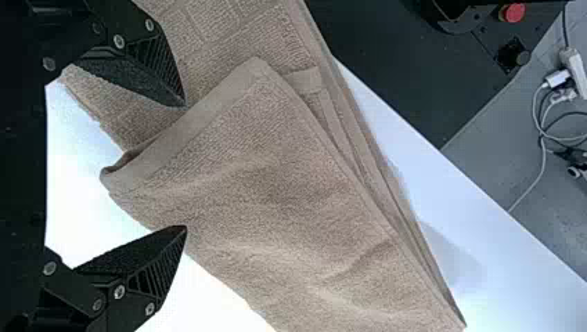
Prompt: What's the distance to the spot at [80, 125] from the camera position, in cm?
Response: 22.4cm

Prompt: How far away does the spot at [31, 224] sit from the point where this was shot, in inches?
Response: 3.8in

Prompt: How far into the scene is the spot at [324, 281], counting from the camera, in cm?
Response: 28.2cm

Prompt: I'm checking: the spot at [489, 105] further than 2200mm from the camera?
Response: No

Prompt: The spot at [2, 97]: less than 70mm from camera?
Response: No

